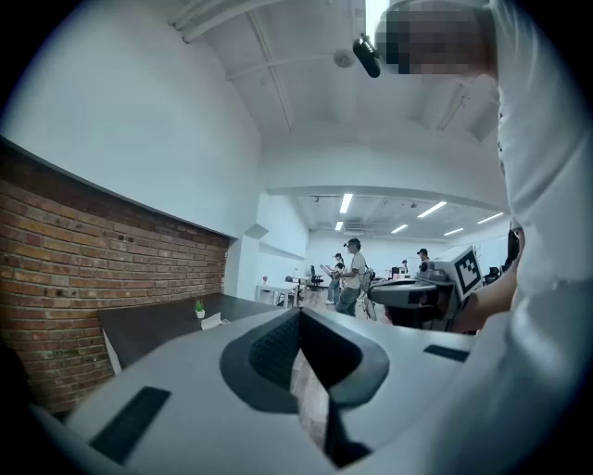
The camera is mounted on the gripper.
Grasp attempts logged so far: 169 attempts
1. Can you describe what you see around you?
I see a large room with white walls, long ceiling lights and a brick section on the left beside a dark tabletop with a small green plant on it. Several people are further back in the room, and someone in a white top is close by on the right. Part of a gripper fills the foreground, and another device with a black-and-white square marker is to the right.
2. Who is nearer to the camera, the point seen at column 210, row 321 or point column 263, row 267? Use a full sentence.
Between the point seen at column 210, row 321 and point column 263, row 267, the lens is nearest to the point seen at column 210, row 321.
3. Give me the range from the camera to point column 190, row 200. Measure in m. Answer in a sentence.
The distance from the camera to point column 190, row 200 comes out to 0.93 m.
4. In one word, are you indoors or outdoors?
Indoors
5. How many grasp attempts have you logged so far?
I have logged 169 attempts so far.
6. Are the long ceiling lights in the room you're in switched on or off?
Switched on
